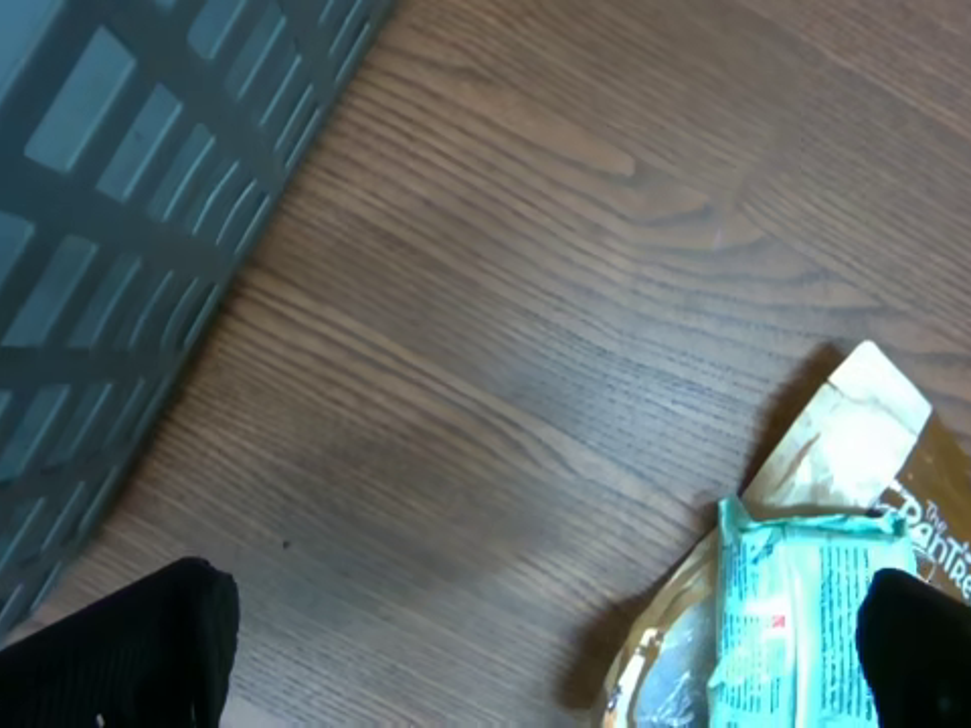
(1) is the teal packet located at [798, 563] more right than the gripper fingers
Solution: Yes
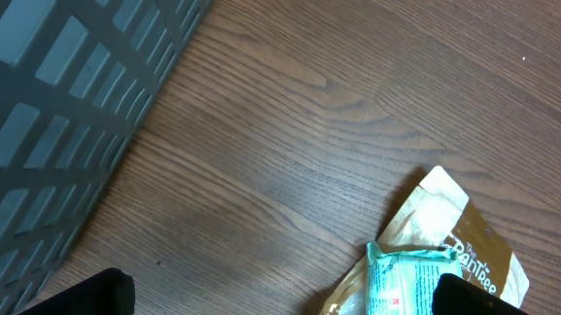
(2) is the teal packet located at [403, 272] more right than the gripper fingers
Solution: Yes
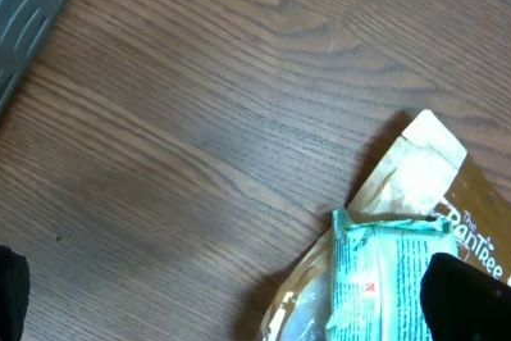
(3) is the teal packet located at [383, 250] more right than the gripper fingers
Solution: Yes
